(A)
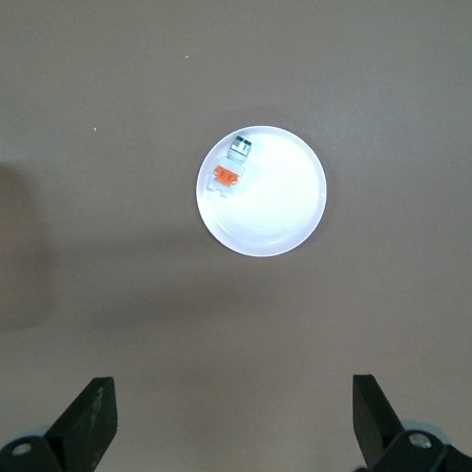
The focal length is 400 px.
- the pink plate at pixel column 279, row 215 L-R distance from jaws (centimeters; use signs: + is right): +4.2
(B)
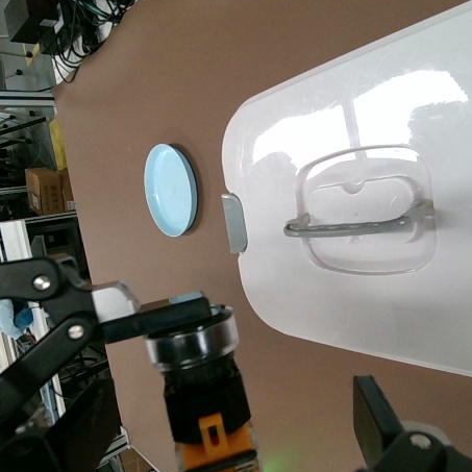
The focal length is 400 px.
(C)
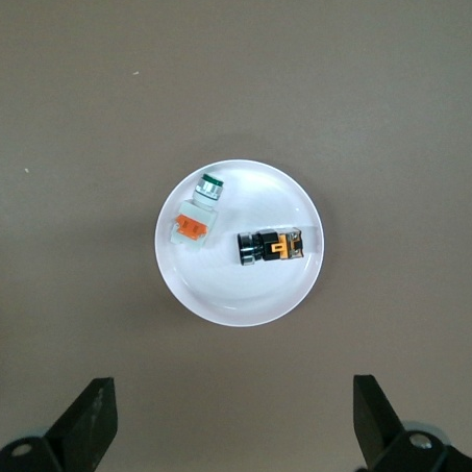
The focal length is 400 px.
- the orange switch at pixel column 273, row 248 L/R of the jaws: right
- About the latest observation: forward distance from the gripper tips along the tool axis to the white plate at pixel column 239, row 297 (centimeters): 29.9
